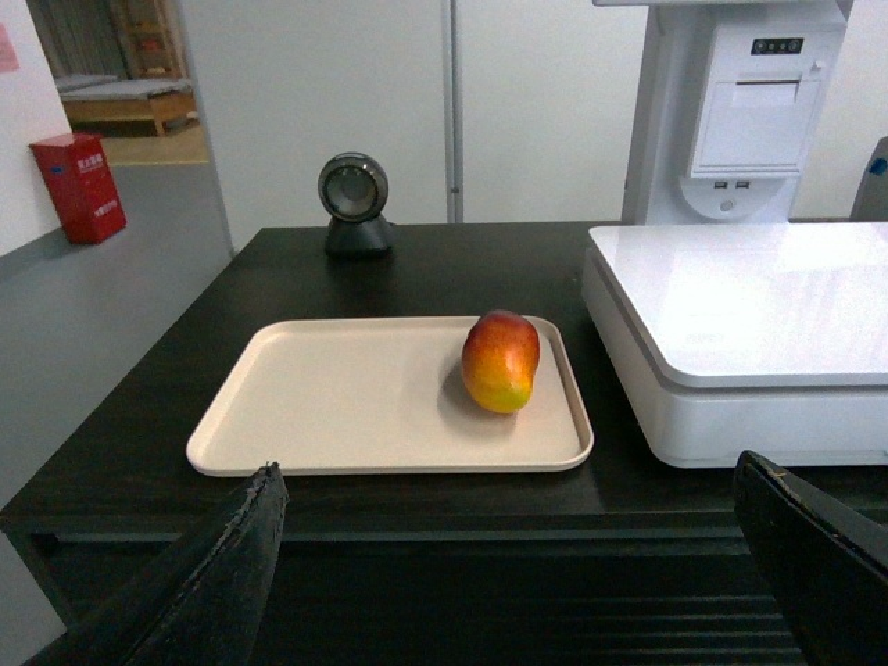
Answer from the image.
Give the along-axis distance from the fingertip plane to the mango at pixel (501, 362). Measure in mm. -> 287
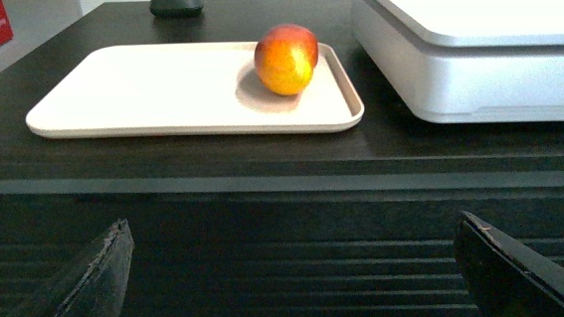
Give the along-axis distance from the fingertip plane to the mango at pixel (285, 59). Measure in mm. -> 285
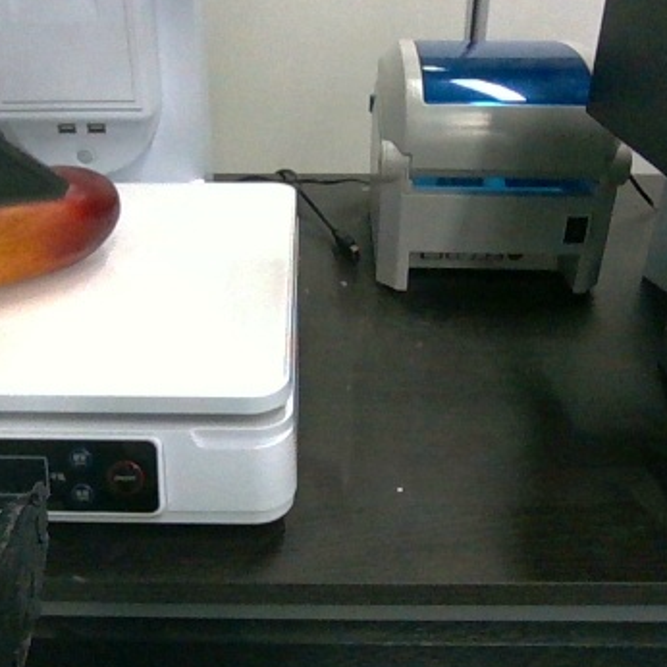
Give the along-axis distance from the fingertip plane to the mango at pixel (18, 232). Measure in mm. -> 297
